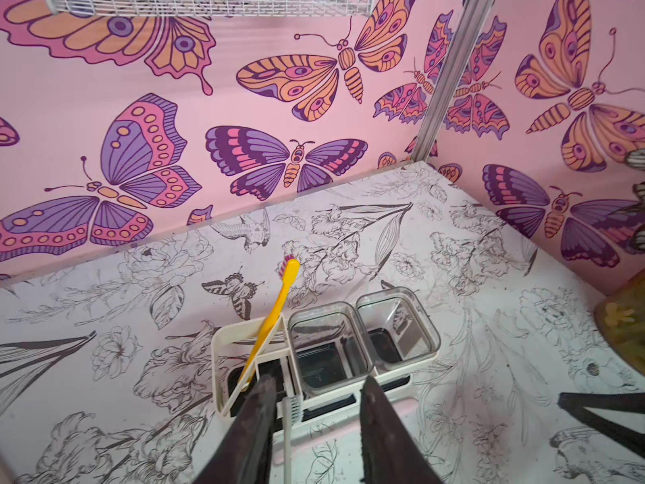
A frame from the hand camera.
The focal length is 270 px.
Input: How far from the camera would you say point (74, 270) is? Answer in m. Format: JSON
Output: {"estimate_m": 0.413}
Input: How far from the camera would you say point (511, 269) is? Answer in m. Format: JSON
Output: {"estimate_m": 0.523}
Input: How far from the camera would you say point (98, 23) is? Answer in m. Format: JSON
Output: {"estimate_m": 0.305}
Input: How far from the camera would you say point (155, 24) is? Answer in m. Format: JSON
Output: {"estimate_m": 0.332}
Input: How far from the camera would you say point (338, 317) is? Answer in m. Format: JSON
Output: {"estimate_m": 0.303}
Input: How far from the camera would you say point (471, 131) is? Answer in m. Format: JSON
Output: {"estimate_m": 0.662}
